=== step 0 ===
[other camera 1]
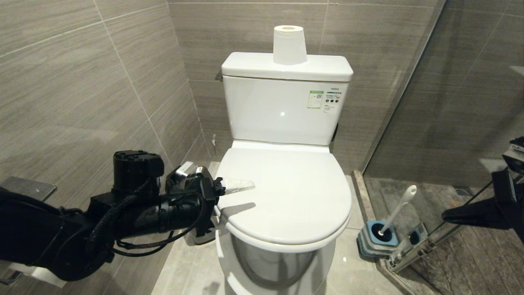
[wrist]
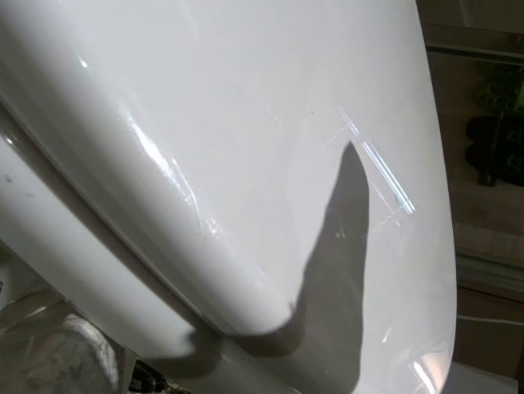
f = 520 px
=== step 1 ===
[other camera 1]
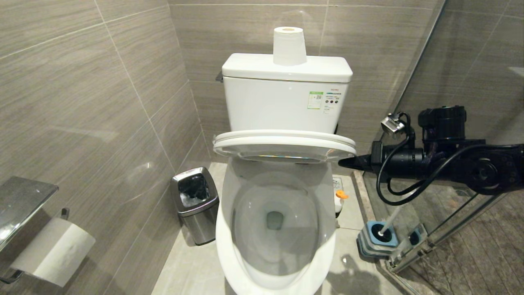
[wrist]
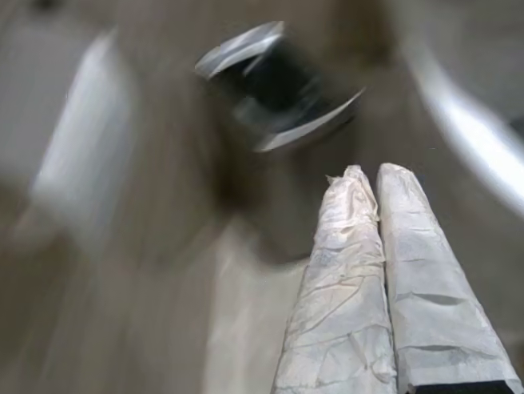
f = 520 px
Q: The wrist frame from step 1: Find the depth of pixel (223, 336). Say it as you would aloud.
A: thirty-one inches
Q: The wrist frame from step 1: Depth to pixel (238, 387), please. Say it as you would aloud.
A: twenty-nine inches
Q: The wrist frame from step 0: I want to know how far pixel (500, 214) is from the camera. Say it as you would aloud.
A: fifty-eight inches
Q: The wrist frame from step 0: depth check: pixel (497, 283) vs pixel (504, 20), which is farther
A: pixel (504, 20)
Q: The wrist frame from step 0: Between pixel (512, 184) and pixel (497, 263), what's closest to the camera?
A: pixel (497, 263)
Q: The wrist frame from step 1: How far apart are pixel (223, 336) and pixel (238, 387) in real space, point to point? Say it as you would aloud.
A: three inches
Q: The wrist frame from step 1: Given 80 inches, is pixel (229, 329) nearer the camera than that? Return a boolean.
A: true
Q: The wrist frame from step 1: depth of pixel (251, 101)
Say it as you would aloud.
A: twenty-eight inches
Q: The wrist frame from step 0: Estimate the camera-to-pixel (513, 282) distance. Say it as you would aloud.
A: forty-one inches
